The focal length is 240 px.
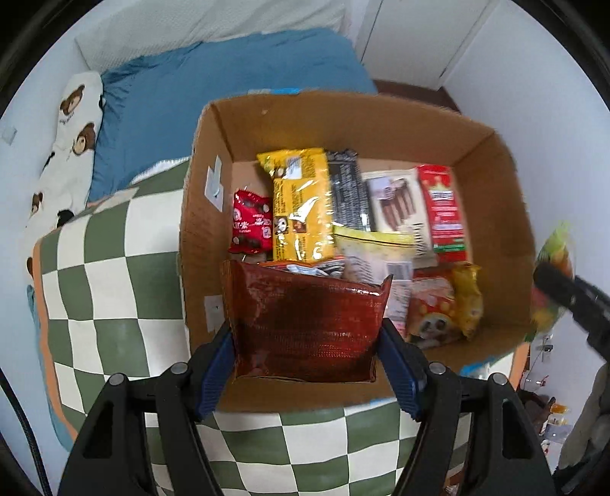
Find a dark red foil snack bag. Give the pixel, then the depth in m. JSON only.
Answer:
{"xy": [305, 324], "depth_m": 0.098}

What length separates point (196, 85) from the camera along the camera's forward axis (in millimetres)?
678

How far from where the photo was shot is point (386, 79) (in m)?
1.391

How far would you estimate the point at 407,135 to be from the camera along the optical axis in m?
0.221

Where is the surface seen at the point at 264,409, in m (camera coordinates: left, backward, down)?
(0.028, -0.129, 0.100)

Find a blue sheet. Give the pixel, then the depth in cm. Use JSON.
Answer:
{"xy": [229, 84], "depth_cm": 69.2}

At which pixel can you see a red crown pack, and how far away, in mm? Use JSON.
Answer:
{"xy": [442, 214], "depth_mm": 259}

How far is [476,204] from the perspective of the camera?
0.829 feet

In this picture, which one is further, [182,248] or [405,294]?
[405,294]

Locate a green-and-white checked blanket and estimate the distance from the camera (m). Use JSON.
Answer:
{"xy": [107, 290], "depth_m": 0.204}

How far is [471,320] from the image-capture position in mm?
203

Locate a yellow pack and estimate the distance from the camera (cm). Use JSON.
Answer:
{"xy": [301, 206], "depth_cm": 21.6}

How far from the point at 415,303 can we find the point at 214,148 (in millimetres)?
243

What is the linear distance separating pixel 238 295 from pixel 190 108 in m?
0.893

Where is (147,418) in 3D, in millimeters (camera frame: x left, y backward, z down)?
(205, -194, 207)

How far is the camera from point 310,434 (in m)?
0.228

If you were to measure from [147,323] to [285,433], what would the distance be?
0.208m

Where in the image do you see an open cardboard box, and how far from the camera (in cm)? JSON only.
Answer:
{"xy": [206, 229], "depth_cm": 18.1}

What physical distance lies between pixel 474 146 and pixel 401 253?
191 mm

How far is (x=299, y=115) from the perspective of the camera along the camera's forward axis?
0.191m

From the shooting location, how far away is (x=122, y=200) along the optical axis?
0.225m

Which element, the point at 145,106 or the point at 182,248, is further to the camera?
the point at 145,106

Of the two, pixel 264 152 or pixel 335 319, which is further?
pixel 264 152
